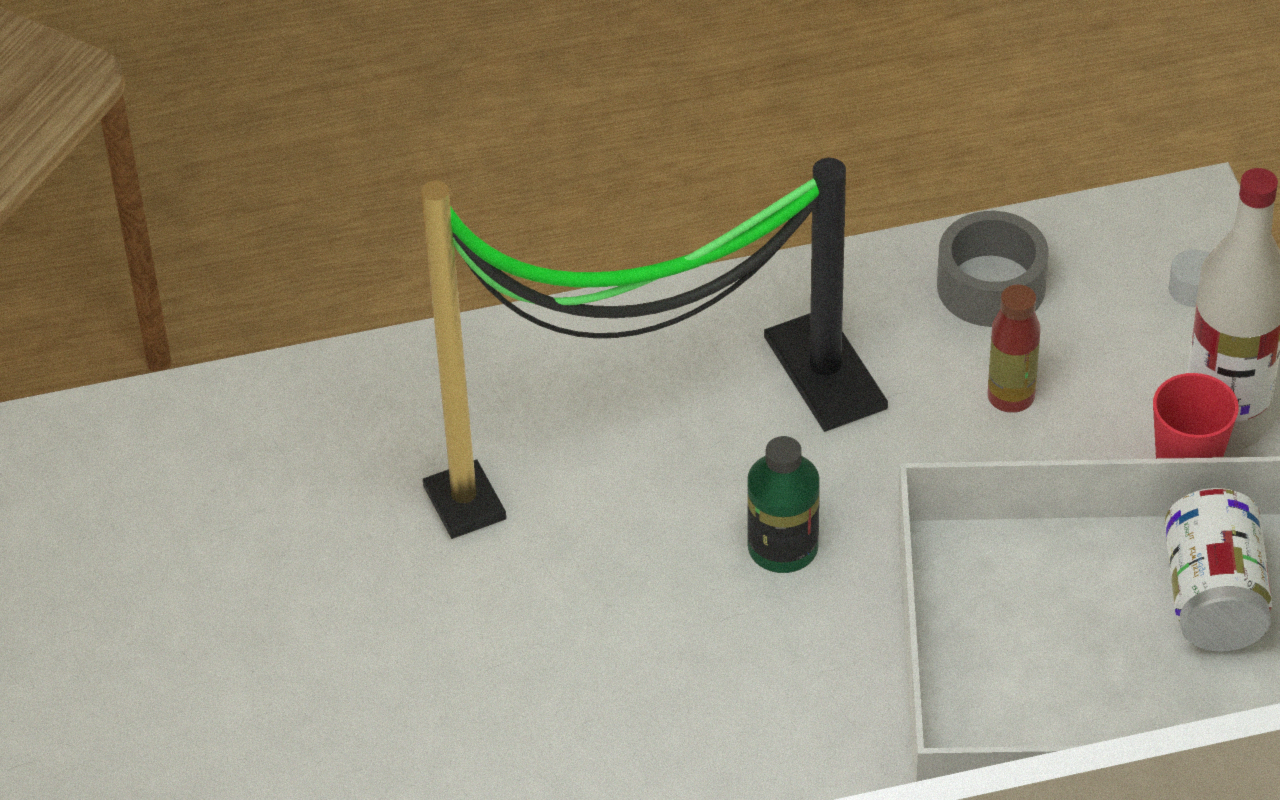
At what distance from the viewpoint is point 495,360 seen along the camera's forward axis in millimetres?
3403

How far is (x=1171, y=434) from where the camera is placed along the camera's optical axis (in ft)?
10.535

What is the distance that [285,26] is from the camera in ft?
15.181

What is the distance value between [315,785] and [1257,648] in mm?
793

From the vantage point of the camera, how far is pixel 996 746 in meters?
3.112

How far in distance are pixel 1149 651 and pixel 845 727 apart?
266mm

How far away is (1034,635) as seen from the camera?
10.449ft

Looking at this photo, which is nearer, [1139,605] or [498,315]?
[1139,605]

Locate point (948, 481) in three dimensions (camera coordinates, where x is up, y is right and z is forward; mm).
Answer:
(-69, 263, 3228)

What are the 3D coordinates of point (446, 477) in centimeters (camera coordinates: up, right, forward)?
(-6.7, -16.8, 329.7)

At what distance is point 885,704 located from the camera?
123.86 inches

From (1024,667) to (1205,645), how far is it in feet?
0.497

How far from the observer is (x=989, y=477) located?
3.224 m

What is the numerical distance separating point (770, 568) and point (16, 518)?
658mm

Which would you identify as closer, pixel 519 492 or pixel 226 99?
pixel 519 492

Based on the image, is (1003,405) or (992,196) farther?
(992,196)

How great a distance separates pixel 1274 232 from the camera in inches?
171.83
